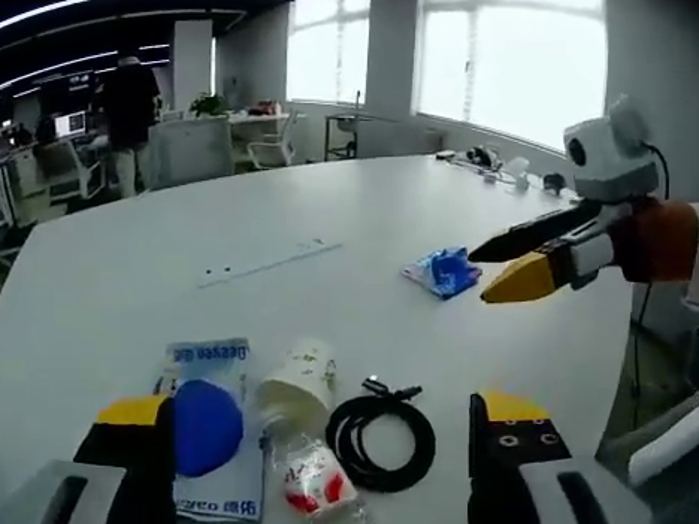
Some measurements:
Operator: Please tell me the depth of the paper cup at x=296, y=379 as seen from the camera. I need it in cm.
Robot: ~26 centimetres
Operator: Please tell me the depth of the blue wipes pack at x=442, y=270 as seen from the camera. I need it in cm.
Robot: ~55 centimetres
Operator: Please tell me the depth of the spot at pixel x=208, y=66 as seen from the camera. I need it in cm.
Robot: ~462 centimetres
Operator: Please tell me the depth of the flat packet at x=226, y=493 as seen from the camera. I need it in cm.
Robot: ~20 centimetres
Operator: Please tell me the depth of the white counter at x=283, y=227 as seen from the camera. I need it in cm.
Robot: ~68 centimetres
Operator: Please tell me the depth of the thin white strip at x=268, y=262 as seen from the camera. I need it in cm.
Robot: ~55 centimetres
